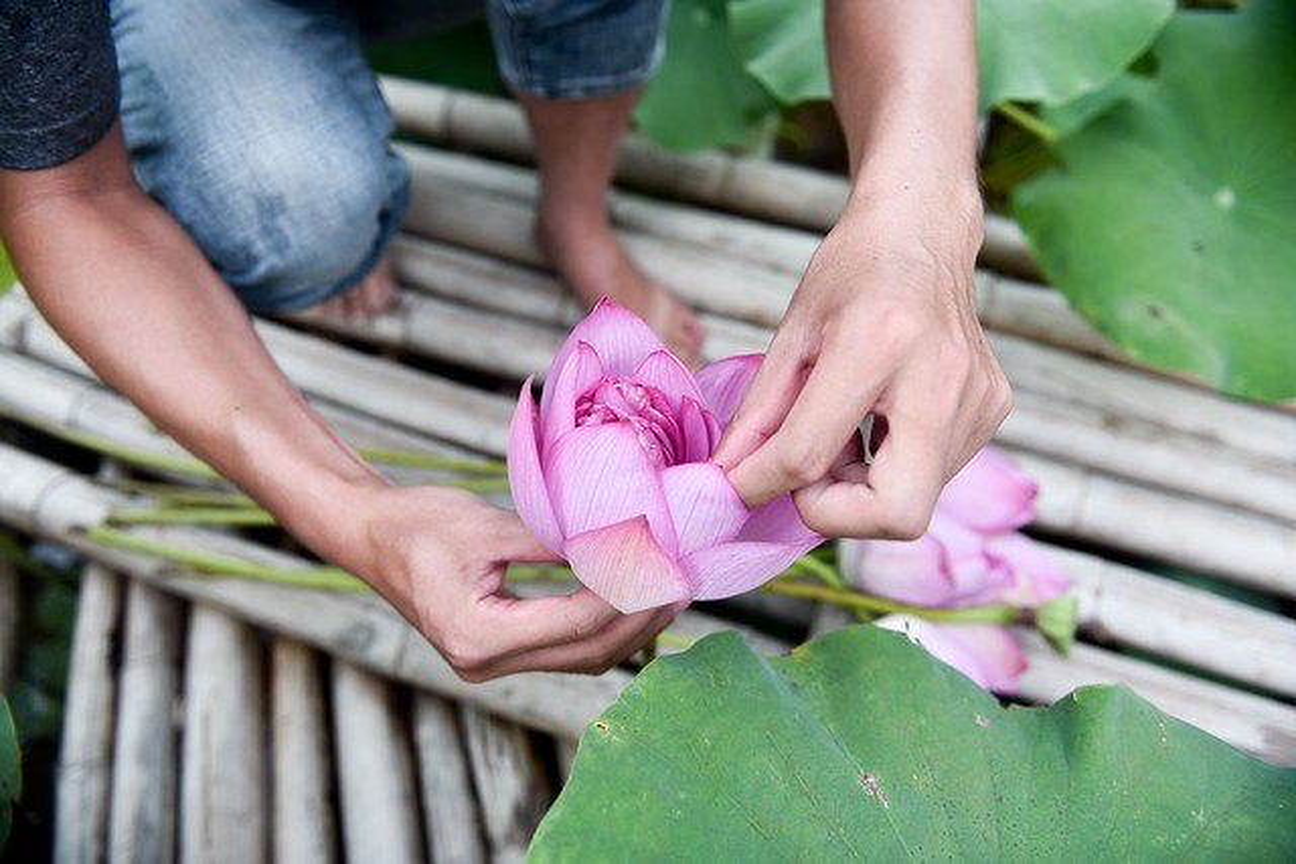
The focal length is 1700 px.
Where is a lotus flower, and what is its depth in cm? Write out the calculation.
Pixel: (642, 470)
Edges: (557, 357), (732, 595)
Span in pixels = sqrt((732 - 557)^2 + (595 - 357)^2) = 295 px
True span: about 15.5 cm
Depth = focal length * true span / span in pixels = 1700 * 15.5 / 295 = 89.3 cm
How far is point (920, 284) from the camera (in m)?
0.882
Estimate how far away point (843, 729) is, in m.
0.960
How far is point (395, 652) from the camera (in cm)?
125.1
